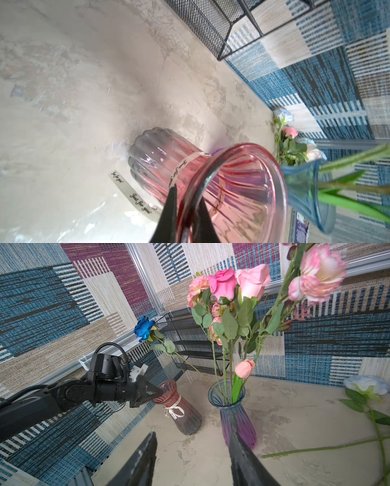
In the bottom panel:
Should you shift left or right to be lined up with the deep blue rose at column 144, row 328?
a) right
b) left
b)
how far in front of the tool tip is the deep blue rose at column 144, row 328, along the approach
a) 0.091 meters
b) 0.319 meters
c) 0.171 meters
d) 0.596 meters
b)
